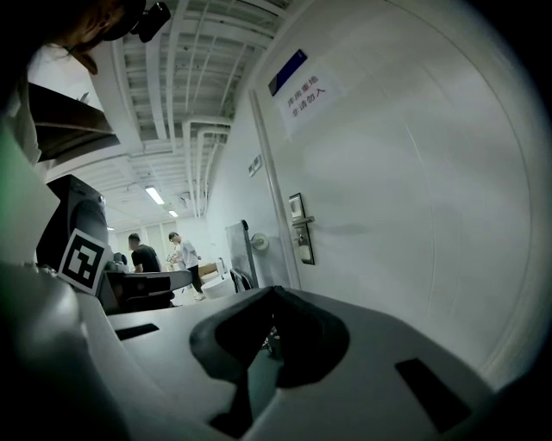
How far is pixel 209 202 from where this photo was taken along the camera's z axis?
3.261m

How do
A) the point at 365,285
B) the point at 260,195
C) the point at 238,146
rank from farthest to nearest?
the point at 238,146, the point at 260,195, the point at 365,285

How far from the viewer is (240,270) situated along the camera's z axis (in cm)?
101.5

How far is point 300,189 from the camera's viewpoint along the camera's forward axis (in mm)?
556

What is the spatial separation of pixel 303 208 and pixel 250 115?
859mm

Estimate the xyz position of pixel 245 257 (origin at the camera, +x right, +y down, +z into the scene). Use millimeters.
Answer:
(-203, 243, 841)

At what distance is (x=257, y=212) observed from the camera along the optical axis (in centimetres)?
98.7

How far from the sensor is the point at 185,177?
7.846ft

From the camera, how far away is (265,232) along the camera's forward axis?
0.940 metres

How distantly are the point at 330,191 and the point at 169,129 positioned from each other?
172.0cm

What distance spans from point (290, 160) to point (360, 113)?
0.345 m

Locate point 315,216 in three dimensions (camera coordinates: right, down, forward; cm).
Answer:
(16.0, -2.1, 51.4)

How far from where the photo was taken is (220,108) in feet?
3.529

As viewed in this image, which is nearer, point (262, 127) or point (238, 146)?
point (262, 127)

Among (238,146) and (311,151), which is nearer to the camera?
(311,151)

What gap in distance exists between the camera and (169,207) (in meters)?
3.714

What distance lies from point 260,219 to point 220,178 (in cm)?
131.2

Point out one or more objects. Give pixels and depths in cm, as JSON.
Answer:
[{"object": "lock plate", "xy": [301, 228], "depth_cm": 57.7}]
